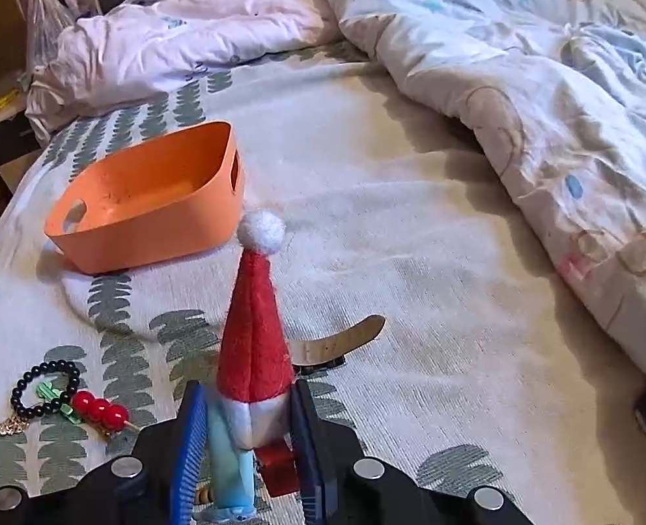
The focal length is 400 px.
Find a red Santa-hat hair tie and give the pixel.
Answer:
[256, 343]

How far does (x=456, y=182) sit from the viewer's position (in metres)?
0.380

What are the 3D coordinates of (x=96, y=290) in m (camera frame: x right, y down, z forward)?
(-0.212, 0.024, 0.336)

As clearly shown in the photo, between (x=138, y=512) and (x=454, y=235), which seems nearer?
(x=138, y=512)

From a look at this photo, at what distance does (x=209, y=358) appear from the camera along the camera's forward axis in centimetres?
27.5

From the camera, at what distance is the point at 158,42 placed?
0.647m

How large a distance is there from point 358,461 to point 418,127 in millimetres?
466

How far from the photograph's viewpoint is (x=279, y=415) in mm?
103

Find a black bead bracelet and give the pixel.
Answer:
(45, 389)

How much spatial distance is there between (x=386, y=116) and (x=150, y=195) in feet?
1.042

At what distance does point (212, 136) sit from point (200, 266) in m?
0.148

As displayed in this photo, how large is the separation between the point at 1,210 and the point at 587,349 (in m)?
1.845

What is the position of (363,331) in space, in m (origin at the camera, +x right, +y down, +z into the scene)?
(0.026, 0.043, 0.251)

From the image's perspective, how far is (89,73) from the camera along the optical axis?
0.642 meters

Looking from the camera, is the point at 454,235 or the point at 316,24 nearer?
the point at 454,235

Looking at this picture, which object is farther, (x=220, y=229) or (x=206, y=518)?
(x=220, y=229)

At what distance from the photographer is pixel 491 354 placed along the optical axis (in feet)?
0.833

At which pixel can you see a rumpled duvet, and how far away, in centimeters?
(546, 70), 35.4 centimeters

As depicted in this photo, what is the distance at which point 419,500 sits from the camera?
0.064 m

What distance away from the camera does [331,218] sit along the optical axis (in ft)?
1.187
